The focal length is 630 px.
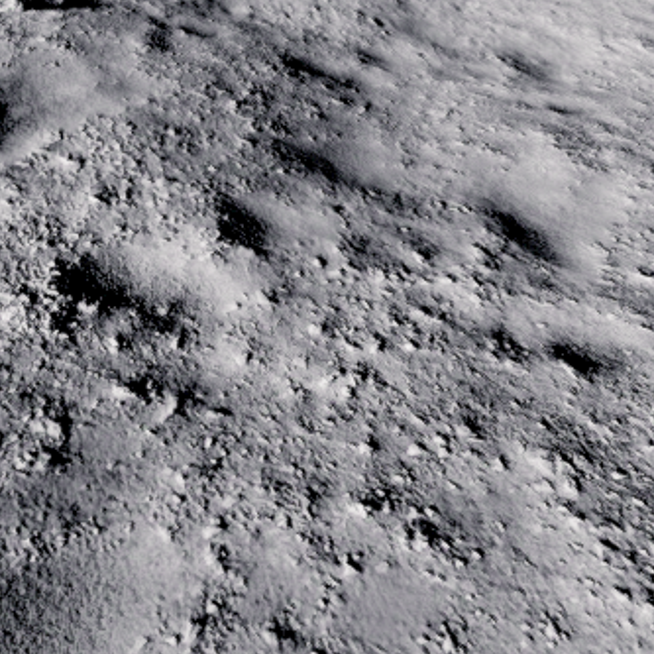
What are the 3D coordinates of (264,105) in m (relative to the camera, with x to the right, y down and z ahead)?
(-0.56, -2.07, 5.96)

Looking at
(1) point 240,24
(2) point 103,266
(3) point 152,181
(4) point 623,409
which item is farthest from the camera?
(1) point 240,24

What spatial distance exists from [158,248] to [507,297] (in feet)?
7.23

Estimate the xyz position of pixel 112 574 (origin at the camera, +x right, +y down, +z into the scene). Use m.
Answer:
(-0.76, 0.90, 2.36)

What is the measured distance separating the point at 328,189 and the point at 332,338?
1741mm

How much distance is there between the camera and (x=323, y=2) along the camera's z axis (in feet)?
27.9

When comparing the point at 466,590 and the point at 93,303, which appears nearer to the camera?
the point at 466,590

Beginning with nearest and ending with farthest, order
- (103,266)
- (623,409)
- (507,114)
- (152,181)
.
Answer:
(623,409) < (103,266) < (152,181) < (507,114)

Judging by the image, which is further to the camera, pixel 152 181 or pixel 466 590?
pixel 152 181

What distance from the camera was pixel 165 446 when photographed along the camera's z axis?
113 inches

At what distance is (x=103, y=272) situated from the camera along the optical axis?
3889mm

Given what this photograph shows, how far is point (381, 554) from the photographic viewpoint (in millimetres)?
2412

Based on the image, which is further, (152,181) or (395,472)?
(152,181)

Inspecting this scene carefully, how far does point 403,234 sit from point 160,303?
1.75m

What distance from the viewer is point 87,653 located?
2.13m

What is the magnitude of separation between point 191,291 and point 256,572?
1.86 m

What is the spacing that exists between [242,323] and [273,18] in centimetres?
595

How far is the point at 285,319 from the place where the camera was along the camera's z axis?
3.62m

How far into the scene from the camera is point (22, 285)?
380 centimetres

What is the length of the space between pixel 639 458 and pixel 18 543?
262cm

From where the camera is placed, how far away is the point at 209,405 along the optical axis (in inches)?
122

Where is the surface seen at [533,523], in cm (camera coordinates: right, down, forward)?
(86, 81, 251)

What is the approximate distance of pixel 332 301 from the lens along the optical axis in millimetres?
3800
